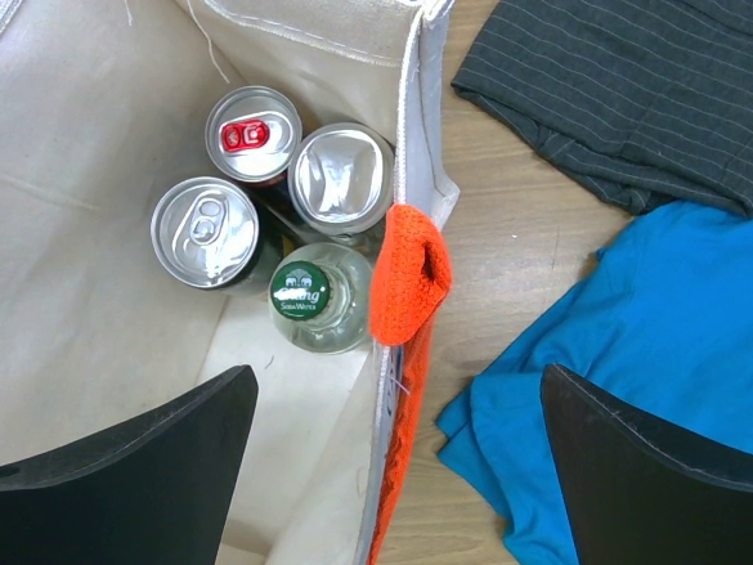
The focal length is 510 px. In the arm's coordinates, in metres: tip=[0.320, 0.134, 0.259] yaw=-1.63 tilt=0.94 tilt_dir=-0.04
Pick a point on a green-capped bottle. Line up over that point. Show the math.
Green-capped bottle: at (305, 295)
Going straight down, the gripper lands at: (394, 378)
Error right in the image ≈ -0.044 m
Error up in the image ≈ 0.033 m
Image right, in the arm's axes = (cos(yaw), sin(yaw)) = (cos(-1.63), sin(-1.63)) = (-0.059, -0.998)
Image up, in the arm's axes = (-sin(yaw), cos(yaw)) = (0.998, -0.059)
Move = error right · image right + error up · image up = -0.044 · (-0.059, -0.998) + 0.033 · (0.998, -0.059) = (0.036, 0.042) m
Goal = tip + move = (0.320, 0.134) + (0.036, 0.042) = (0.356, 0.176) m
Distance to move = √(0.036² + 0.042²) = 0.055 m
Lined up already (within 0.02 m)? 0.055 ≥ 0.02, so no
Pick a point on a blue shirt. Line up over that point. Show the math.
Blue shirt: at (669, 336)
Going straight down, the gripper lands at: (394, 378)
Error right in the image ≈ 0.184 m
Error up in the image ≈ 0.015 m
Image right, in the arm's axes = (cos(yaw), sin(yaw)) = (cos(-1.63), sin(-1.63)) = (-0.059, -0.998)
Image up, in the arm's axes = (-sin(yaw), cos(yaw)) = (0.998, -0.059)
Move = error right · image right + error up · image up = 0.184 · (-0.059, -0.998) + 0.015 · (0.998, -0.059) = (0.004, -0.185) m
Goal = tip + move = (0.320, 0.134) + (0.004, -0.185) = (0.324, -0.051) m
Distance to move = √(0.004² + (-0.185)²) = 0.185 m
Lined up already (within 0.02 m)? 0.185 ≥ 0.02, so no
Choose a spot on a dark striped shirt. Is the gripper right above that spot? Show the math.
Dark striped shirt: at (642, 104)
Going straight down, the gripper lands at: (394, 378)
Error right in the image ≈ 0.174 m
Error up in the image ≈ 0.190 m
Image right, in the arm's axes = (cos(yaw), sin(yaw)) = (cos(-1.63), sin(-1.63)) = (-0.059, -0.998)
Image up, in the arm's axes = (-sin(yaw), cos(yaw)) = (0.998, -0.059)
Move = error right · image right + error up · image up = 0.174 · (-0.059, -0.998) + 0.190 · (0.998, -0.059) = (0.179, -0.185) m
Goal = tip + move = (0.320, 0.134) + (0.179, -0.185) = (0.499, -0.051) m
Distance to move = √(0.179² + (-0.185)²) = 0.257 m
Lined up (within 0.02 m)? 0.257 ≥ 0.02, so no
